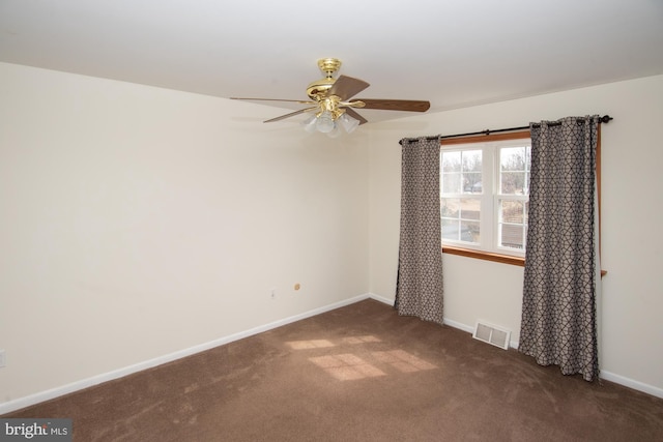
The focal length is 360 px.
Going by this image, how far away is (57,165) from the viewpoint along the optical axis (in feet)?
8.27

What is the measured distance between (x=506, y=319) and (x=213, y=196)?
3005 mm

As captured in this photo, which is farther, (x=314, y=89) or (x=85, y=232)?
(x=85, y=232)

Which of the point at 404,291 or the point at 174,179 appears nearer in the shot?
the point at 174,179

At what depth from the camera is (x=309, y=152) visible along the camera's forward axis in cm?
398

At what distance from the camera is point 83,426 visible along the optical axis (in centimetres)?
229

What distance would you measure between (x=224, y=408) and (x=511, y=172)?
3.15 meters

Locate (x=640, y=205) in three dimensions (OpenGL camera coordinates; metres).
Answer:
(2.27, 0.11, -2.63)

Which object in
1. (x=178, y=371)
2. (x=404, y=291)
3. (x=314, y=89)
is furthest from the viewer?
(x=404, y=291)

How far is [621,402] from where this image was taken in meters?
2.52

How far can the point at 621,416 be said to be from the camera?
2.36 meters

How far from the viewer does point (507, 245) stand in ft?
11.4

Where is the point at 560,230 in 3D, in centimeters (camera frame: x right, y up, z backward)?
(185, -8, -289)

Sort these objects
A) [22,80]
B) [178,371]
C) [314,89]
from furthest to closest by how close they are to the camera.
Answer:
[178,371] > [22,80] > [314,89]

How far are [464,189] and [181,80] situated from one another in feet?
9.29

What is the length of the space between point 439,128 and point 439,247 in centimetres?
127

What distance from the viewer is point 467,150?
371cm

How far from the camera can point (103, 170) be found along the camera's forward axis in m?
2.70

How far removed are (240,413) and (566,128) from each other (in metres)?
3.20

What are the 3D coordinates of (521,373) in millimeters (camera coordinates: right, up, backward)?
(1540, -1234, -2902)

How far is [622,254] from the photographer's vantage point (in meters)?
2.73

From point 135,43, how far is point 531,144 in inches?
118
